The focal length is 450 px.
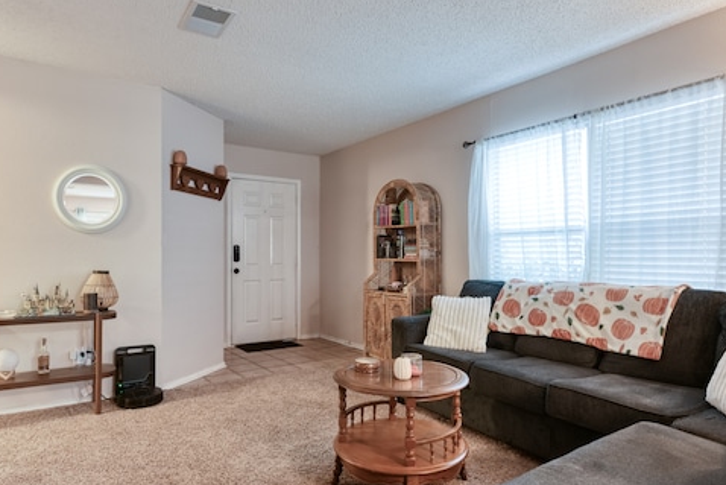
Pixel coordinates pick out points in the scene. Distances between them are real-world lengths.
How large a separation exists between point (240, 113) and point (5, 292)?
233 centimetres

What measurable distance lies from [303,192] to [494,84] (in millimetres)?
3195

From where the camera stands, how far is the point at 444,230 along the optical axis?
13.9 ft

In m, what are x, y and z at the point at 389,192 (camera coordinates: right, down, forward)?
(0.30, -0.53, 4.84)

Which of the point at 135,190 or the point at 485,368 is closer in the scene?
the point at 485,368

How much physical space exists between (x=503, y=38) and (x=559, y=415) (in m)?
2.22

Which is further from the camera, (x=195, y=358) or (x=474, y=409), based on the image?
(x=195, y=358)

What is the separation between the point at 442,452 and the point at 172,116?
337cm

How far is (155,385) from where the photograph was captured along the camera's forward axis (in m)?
3.64

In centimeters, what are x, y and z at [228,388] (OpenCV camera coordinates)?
(-111, 122, 381)

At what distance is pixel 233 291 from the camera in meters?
5.55

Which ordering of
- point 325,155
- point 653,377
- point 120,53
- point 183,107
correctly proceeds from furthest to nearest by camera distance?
point 325,155, point 183,107, point 120,53, point 653,377

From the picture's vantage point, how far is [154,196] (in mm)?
3776

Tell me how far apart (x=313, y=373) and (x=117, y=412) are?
1.59 m

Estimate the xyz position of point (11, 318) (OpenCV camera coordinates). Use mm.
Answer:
(-2247, 493, 3043)

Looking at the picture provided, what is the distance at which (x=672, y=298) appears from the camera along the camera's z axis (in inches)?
92.3

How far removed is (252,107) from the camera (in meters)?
4.20

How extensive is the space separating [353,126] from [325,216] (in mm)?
1621

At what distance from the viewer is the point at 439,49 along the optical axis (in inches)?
116

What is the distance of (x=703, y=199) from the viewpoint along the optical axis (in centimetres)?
244

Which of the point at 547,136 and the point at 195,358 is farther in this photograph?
the point at 195,358

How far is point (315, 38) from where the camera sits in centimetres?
286

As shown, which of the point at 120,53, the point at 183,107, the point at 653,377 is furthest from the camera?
the point at 183,107
